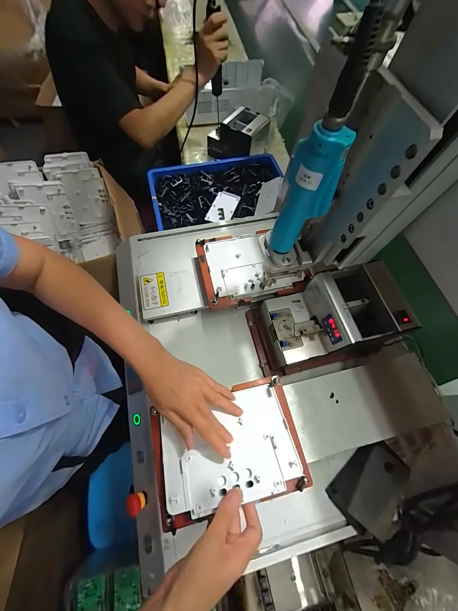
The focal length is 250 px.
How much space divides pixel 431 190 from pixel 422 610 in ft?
1.741

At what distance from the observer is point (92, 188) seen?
2.529 ft

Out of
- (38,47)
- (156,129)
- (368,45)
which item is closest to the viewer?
(368,45)

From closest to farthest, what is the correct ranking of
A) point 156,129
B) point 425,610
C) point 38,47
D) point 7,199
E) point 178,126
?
point 425,610 → point 7,199 → point 156,129 → point 178,126 → point 38,47

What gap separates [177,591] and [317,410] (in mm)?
297

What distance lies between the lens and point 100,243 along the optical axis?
0.838m

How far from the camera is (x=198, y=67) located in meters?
0.682

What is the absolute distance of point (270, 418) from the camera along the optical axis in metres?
0.395

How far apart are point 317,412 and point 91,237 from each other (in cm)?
87.3

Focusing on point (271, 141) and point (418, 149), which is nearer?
point (418, 149)

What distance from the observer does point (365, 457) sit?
1.449ft

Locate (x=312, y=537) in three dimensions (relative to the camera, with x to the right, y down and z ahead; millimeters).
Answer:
(129, 357, 404)

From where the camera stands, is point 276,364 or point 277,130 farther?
point 277,130

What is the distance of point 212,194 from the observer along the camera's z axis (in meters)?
0.792

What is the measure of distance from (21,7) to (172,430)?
2.478 meters

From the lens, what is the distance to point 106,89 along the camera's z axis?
2.361 feet

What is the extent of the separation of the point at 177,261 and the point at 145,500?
0.441 m

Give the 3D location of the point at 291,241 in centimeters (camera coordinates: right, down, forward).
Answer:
(8.2, -8.7, 32.6)

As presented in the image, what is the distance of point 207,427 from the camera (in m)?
0.338

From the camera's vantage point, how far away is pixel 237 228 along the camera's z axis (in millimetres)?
620

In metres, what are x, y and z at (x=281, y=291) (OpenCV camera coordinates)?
(0.103, -0.030, 0.492)

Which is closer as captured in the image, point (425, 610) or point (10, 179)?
point (425, 610)

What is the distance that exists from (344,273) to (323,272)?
0.047m
